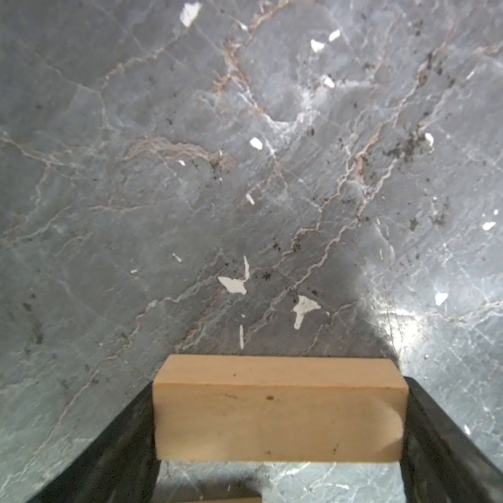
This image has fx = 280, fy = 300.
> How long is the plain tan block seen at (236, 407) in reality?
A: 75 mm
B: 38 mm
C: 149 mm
A: 75 mm
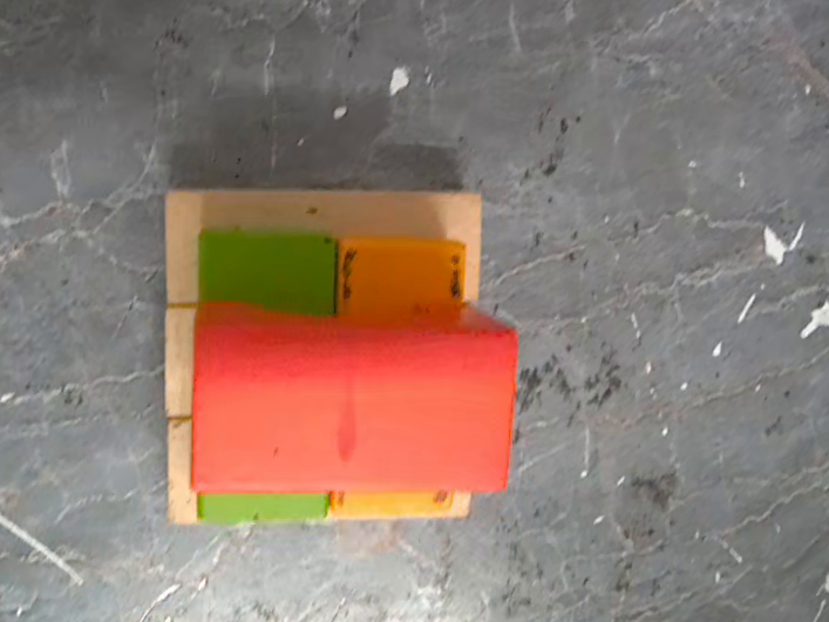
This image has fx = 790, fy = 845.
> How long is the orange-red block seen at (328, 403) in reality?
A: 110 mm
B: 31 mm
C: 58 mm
C: 58 mm
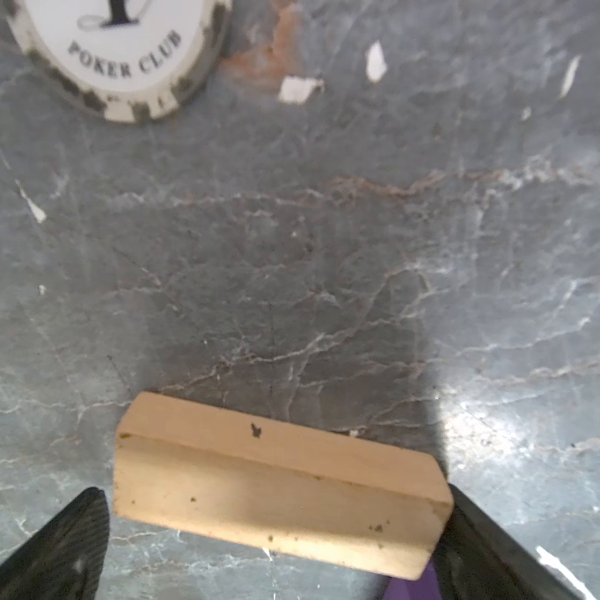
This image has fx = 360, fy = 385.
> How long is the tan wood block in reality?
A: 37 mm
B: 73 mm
B: 73 mm
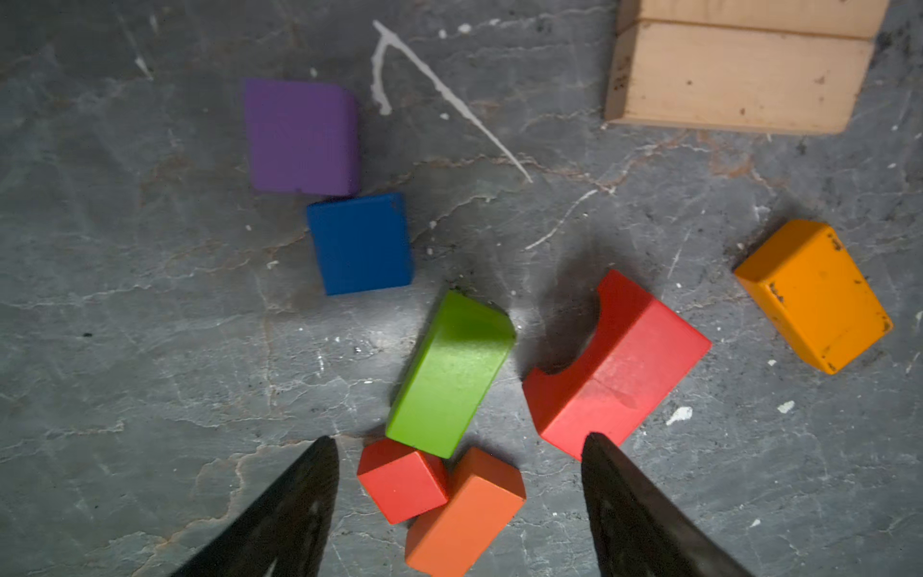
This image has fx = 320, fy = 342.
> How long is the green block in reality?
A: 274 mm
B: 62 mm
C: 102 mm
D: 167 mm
B: 62 mm
